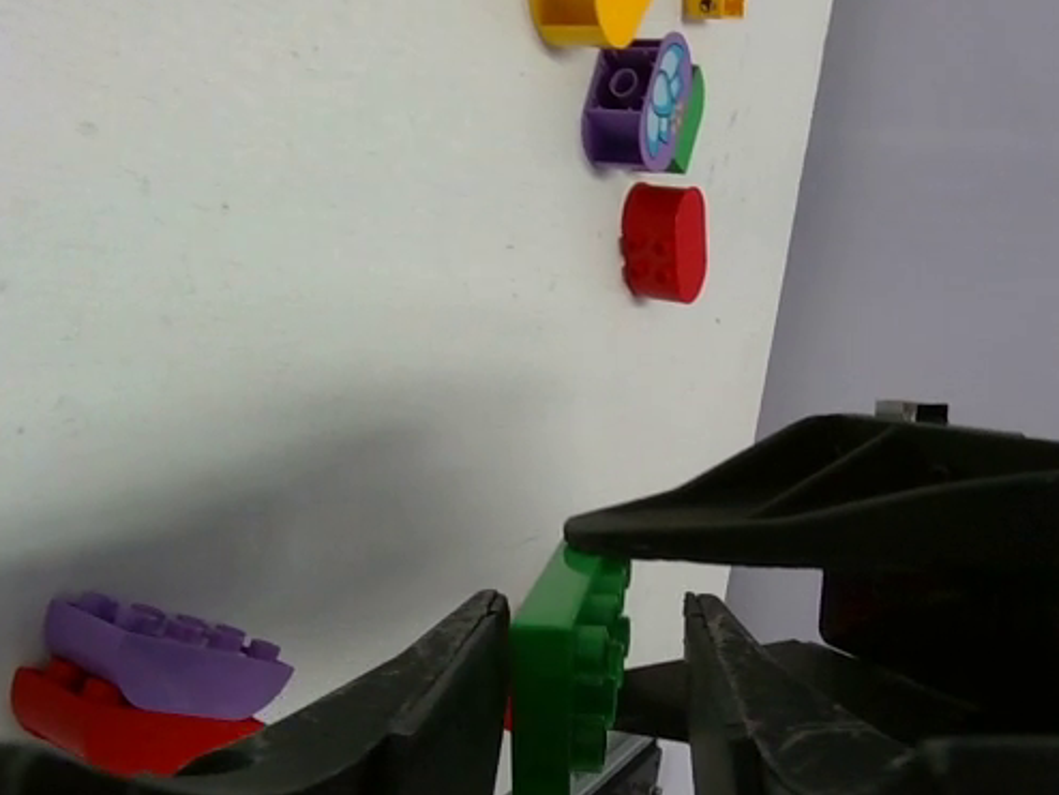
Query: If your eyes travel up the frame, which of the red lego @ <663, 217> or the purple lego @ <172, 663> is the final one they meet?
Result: the red lego
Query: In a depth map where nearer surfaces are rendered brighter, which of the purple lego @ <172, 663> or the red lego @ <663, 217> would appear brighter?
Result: the purple lego
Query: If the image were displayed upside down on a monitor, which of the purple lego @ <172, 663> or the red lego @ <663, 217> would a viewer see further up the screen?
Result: the purple lego
